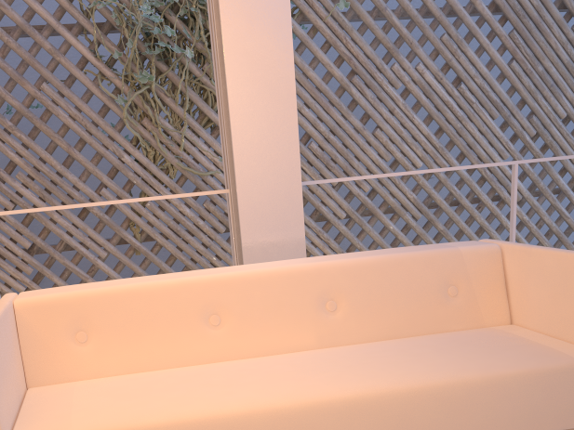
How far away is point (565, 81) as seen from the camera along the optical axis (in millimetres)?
3965

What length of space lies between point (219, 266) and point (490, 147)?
1375 millimetres

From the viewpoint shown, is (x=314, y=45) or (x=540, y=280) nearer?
(x=540, y=280)

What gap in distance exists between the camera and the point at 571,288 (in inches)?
52.7

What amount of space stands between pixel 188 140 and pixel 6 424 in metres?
2.42

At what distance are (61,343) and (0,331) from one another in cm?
20

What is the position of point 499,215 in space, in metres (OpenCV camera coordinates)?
(1.00, 0.02, 3.87)

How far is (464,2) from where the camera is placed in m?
5.12

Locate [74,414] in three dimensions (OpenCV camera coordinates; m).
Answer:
(-0.31, 0.28, 1.10)

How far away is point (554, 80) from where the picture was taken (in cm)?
394

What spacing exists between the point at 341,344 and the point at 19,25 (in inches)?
87.2

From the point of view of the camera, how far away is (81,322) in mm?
1378

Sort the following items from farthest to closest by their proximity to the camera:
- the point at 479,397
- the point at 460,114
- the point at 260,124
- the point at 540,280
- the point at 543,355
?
the point at 460,114 → the point at 260,124 → the point at 540,280 → the point at 543,355 → the point at 479,397

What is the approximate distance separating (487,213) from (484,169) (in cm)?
145

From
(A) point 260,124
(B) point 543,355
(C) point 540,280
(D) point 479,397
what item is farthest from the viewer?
(A) point 260,124

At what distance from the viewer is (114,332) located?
54.4 inches

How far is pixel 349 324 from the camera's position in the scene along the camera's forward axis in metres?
1.47

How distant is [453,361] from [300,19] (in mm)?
2562

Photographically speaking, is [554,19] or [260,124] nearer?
[260,124]

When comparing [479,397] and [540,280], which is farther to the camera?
[540,280]

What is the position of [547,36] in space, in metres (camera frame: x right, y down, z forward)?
(1.15, -0.73, 3.91)

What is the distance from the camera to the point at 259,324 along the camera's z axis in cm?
143

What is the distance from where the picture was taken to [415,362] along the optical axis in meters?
1.23
